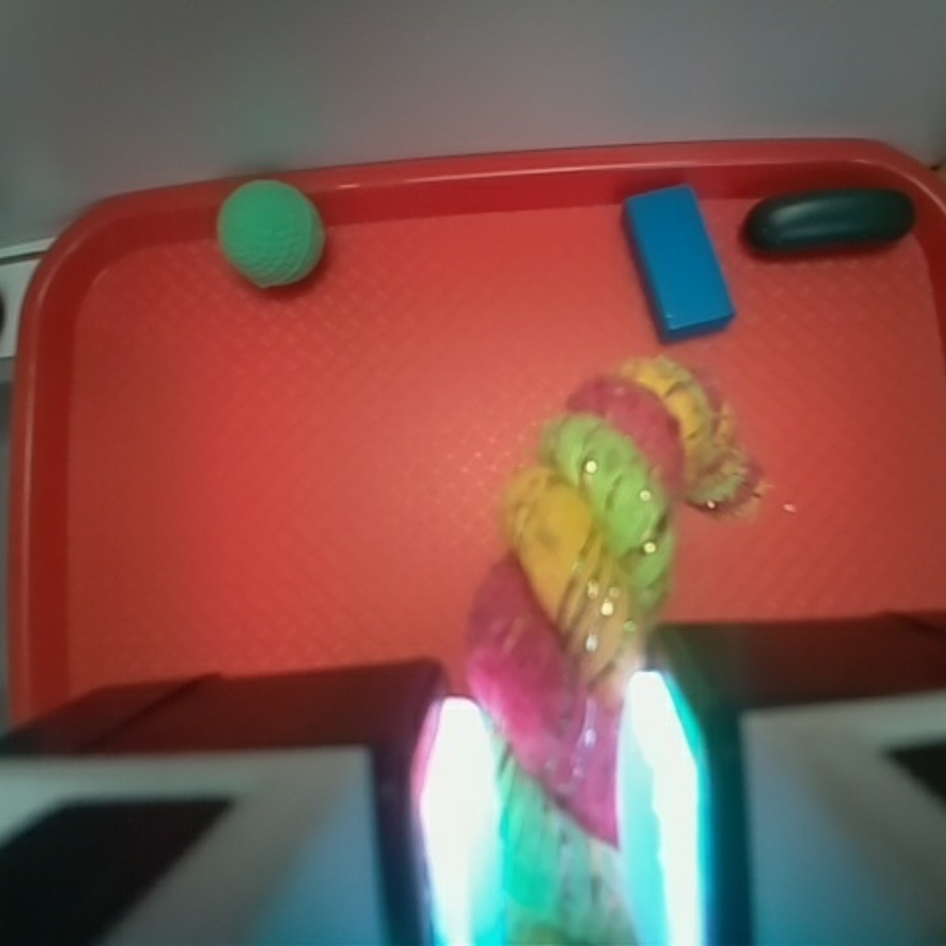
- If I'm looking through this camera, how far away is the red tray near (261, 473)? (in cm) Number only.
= 26.7
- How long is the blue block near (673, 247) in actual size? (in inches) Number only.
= 2.5
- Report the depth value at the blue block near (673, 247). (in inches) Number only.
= 10.4
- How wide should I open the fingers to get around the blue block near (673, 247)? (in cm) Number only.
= 3.0
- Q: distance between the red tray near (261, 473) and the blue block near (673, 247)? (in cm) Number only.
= 19.4
